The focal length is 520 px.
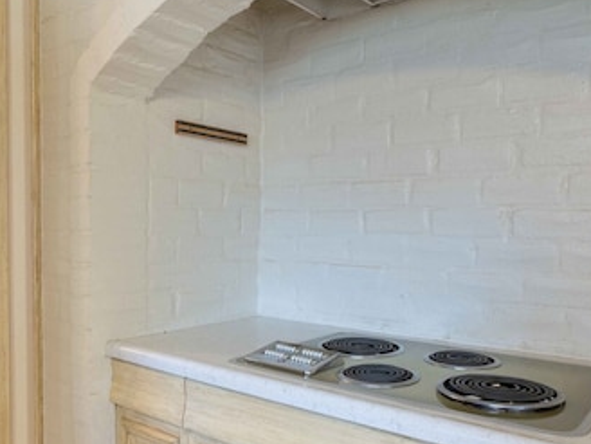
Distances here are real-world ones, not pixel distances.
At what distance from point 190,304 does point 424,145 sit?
959 mm

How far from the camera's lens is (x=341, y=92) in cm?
192

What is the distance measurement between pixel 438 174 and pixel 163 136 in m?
0.91

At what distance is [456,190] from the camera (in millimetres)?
1672

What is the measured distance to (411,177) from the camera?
1757 millimetres

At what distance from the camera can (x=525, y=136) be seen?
5.13 ft

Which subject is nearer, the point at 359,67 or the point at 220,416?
the point at 220,416

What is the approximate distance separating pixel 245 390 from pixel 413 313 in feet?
2.31

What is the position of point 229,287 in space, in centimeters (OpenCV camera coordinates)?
(-26, 25, 199)

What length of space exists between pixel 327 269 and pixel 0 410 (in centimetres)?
116

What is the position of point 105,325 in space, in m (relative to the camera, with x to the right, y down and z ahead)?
(-0.58, 0.32, 1.58)

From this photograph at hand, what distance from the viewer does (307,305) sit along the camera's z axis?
2.02m

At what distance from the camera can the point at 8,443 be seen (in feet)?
5.18

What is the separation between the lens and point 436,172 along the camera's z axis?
1707 mm

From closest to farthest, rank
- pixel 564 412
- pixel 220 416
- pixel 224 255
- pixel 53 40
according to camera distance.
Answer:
1. pixel 564 412
2. pixel 220 416
3. pixel 53 40
4. pixel 224 255

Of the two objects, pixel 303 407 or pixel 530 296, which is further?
pixel 530 296

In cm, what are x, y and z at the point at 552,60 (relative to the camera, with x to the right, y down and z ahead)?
(72, -46, 153)

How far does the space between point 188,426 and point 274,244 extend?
848 mm

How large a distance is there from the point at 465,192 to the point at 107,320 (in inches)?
46.2

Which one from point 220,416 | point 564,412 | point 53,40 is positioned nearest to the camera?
point 564,412

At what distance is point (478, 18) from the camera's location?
164cm

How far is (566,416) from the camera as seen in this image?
3.43 ft
